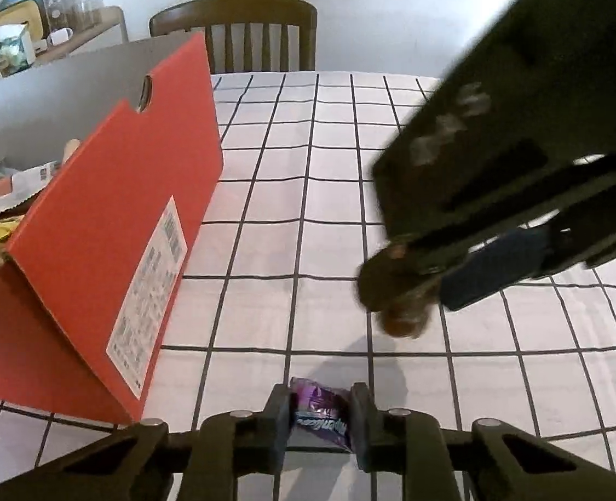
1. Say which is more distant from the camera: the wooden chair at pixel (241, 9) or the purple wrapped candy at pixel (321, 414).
The wooden chair.
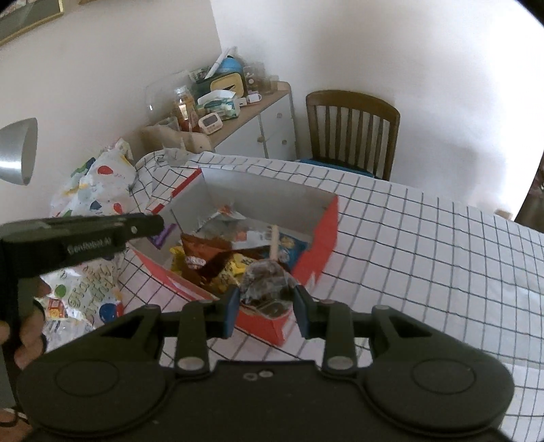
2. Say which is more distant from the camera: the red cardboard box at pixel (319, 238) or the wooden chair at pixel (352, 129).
The wooden chair.
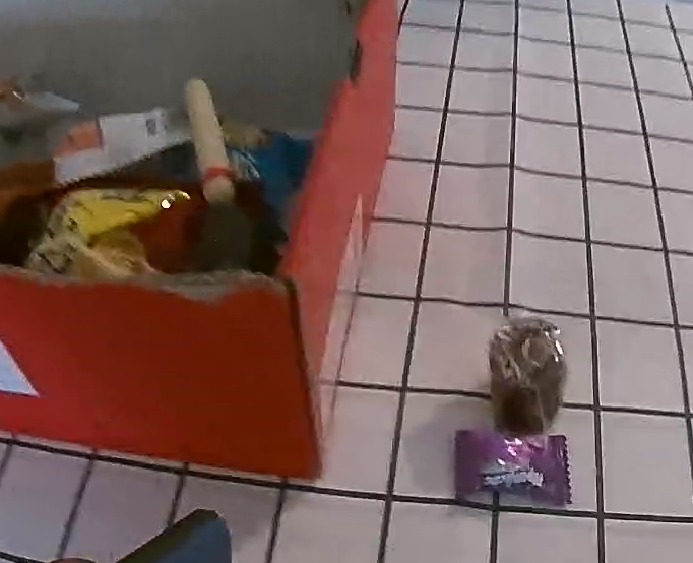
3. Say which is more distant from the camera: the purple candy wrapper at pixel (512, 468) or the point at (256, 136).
The point at (256, 136).
